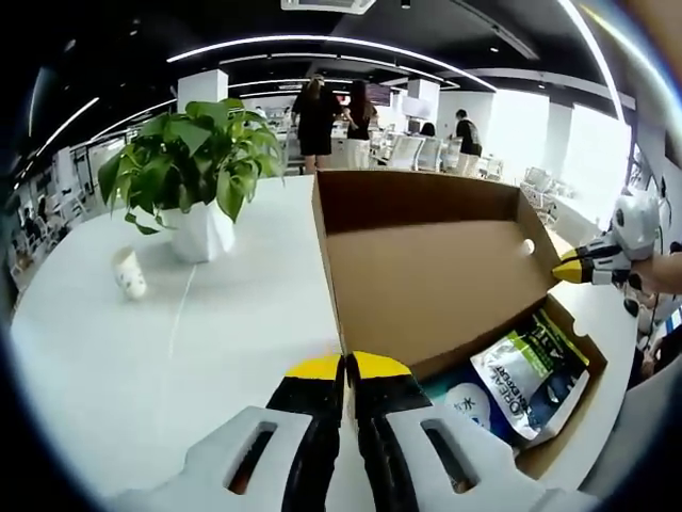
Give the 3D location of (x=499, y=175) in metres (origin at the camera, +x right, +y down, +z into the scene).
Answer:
(3.262, -1.700, 3.877)

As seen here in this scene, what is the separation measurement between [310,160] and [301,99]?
2.620 ft

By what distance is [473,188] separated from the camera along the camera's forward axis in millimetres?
238

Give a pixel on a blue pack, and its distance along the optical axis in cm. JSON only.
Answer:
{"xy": [464, 400], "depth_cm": 17.2}

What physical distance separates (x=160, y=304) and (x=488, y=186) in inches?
21.18

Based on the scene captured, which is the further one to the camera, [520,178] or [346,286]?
[520,178]

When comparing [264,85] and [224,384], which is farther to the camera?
[264,85]

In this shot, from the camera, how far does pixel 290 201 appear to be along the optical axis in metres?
0.66

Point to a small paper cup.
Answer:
(131, 273)

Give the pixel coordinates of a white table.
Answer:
(160, 363)

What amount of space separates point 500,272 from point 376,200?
17.1 centimetres

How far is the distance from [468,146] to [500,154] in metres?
1.96

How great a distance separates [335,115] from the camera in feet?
7.85

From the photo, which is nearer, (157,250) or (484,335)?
(484,335)

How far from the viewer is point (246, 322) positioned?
28.3cm

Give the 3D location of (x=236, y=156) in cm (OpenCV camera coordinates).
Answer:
(-19.9, -17.2, 33.6)

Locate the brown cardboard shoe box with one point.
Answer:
(573, 420)

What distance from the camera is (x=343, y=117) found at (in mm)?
2465

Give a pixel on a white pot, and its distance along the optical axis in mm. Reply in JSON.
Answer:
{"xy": [200, 233], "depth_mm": 344}

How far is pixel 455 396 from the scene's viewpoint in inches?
6.98

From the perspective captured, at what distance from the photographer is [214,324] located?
270 millimetres

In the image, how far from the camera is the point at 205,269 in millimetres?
368
